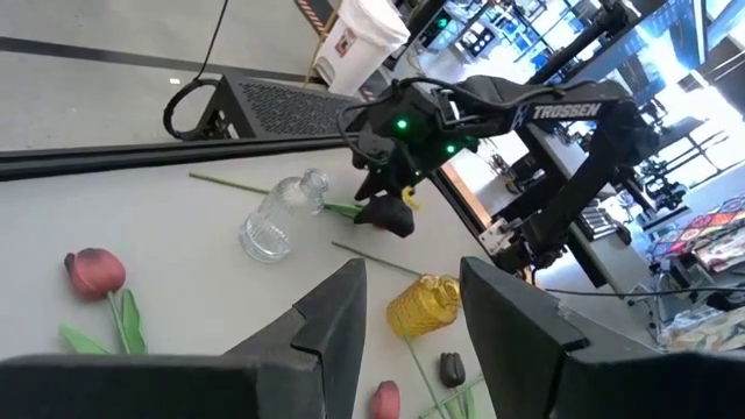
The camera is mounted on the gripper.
### In the wrist view, how should the gripper be shifted to sit in line with the stem at (110, 295)?
left: 235 mm, down: 117 mm

### What move in the plane normal to the approach direction makes the tool tip face the green leaf at (84, 345) head-on?
left: 236 mm, down: 139 mm

### Along the approach axis only, how far from the fingertips to the stem at (110, 295)?
about 175 mm

